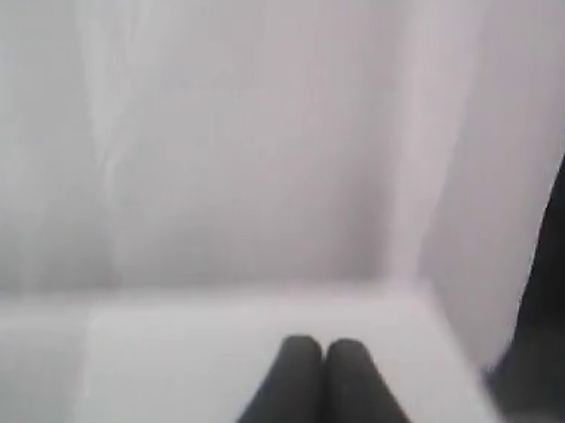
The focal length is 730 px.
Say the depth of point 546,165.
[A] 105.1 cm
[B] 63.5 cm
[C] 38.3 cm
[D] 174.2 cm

B

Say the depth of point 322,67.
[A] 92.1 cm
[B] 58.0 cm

B

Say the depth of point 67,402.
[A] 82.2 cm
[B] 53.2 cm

B

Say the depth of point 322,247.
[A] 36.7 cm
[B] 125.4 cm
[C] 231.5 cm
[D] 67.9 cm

D

